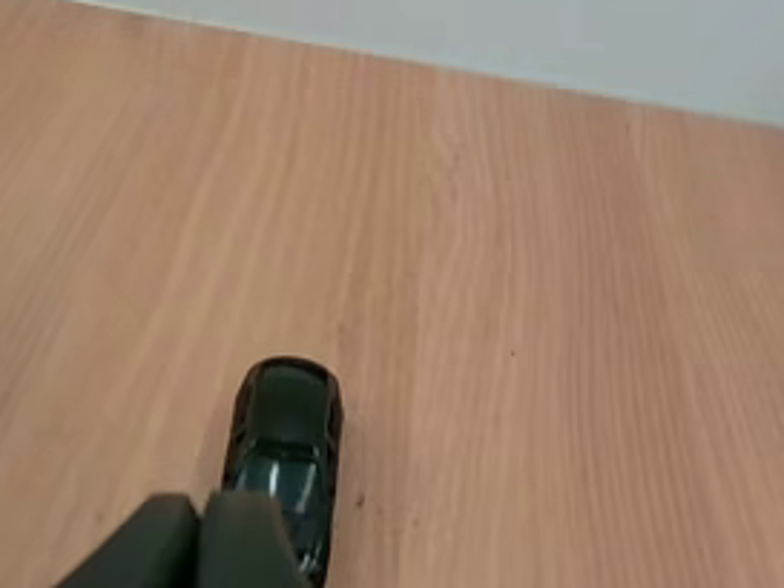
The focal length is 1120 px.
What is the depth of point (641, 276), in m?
0.381
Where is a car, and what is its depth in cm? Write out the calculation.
Pixel: (285, 414)
Edge pixels: (224, 467), (338, 478)
Span in pixels = √((338 - 224)² + (478 - 467)²) = 115 px
Actual span ≈ 2.7 cm
Depth = focal length · actual span / span in pixels = 1120 · 2.7 / 115 = 26.3 cm
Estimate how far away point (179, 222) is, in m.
0.368
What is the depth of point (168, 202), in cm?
37.6
